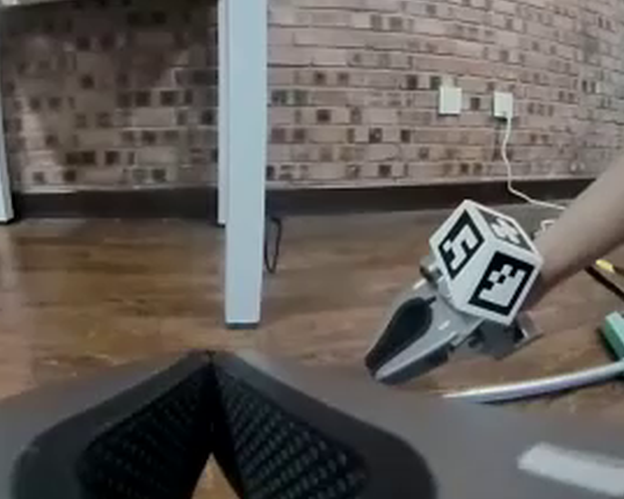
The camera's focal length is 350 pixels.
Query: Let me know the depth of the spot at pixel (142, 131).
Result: approx. 90.5 cm
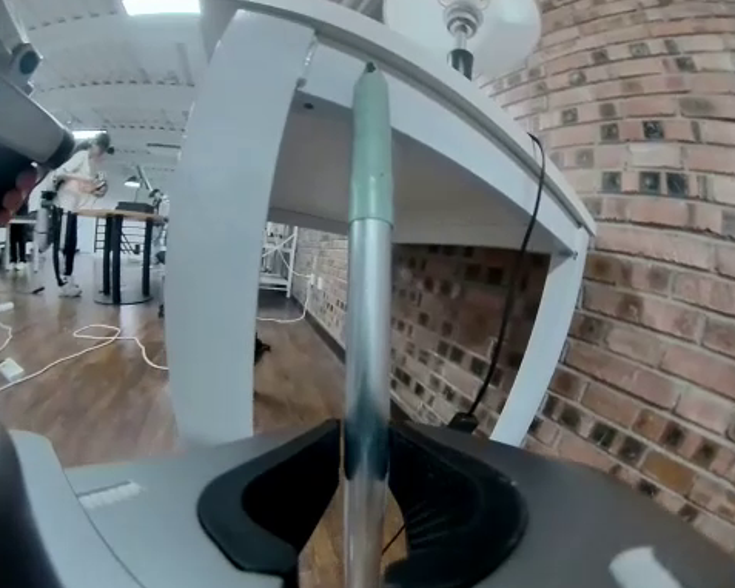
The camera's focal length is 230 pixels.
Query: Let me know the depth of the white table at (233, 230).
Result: approx. 10.7 cm
